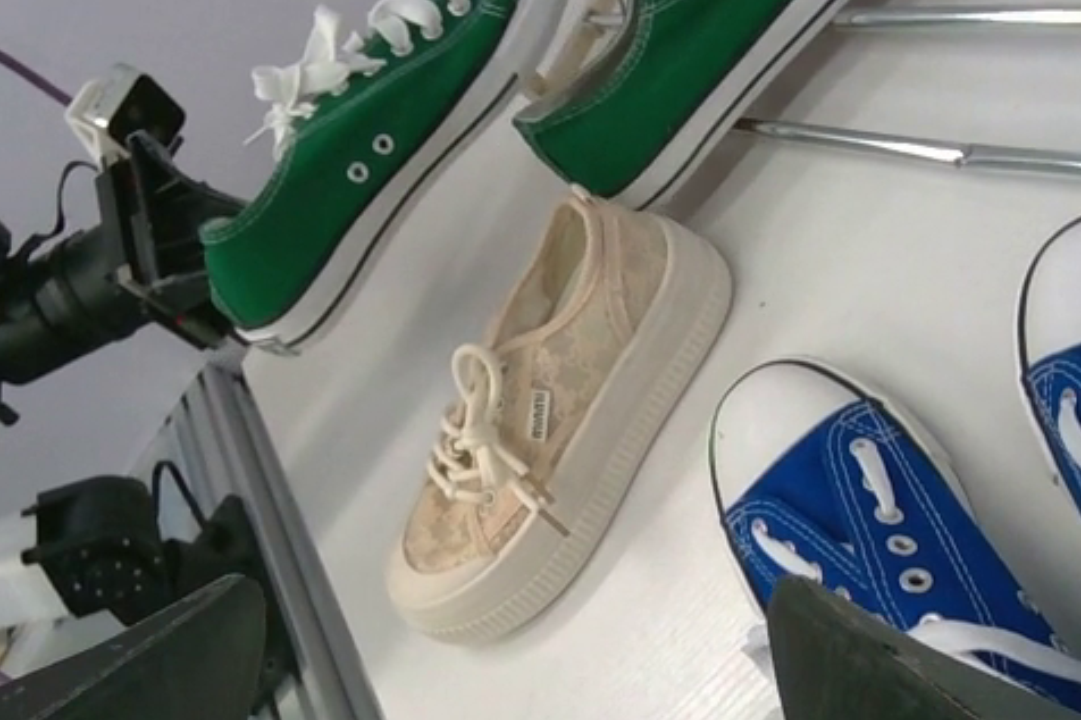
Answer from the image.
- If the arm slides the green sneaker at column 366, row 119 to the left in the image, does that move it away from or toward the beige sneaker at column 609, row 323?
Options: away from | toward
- away from
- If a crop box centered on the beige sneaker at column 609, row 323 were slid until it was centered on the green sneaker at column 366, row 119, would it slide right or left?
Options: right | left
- left
